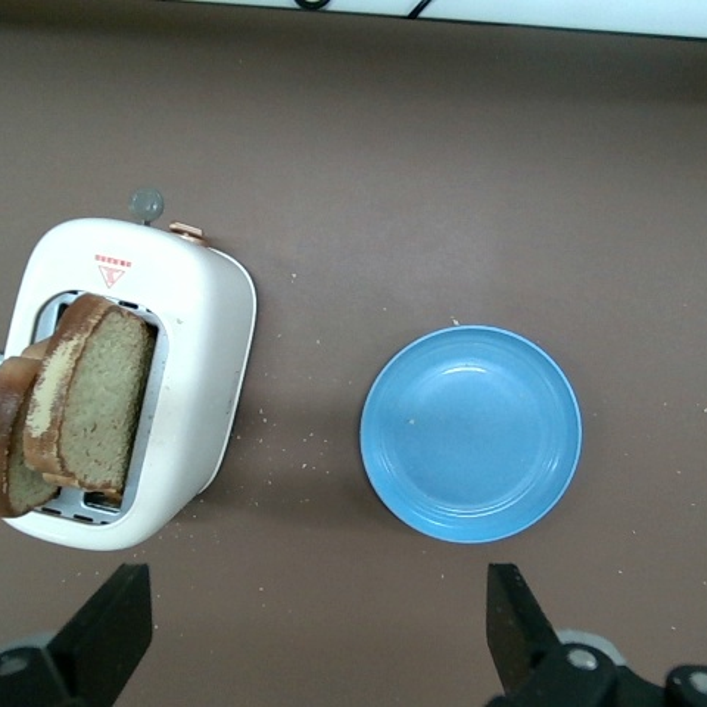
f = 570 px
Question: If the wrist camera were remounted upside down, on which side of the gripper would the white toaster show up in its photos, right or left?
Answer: right

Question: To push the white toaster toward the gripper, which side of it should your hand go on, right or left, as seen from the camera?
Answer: left

